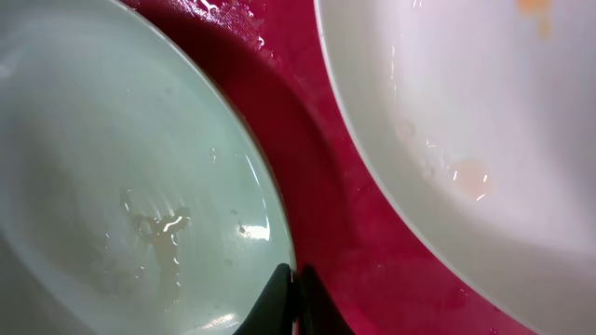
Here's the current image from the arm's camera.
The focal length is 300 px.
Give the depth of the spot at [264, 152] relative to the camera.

0.10 meters

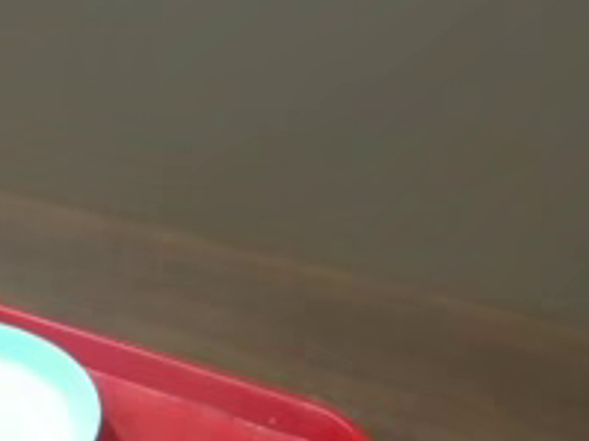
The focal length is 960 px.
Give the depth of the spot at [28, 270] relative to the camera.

0.59 meters

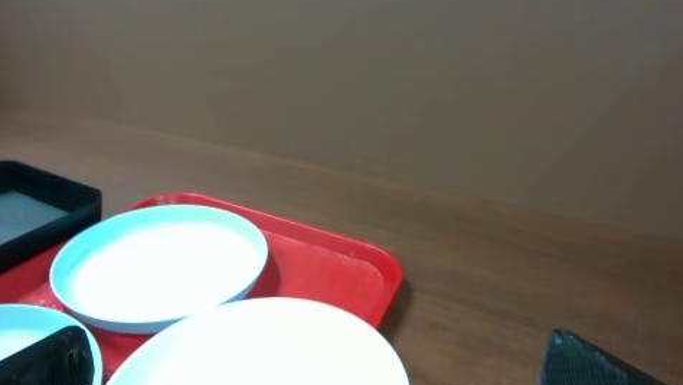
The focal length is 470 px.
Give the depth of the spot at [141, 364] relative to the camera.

0.30 meters

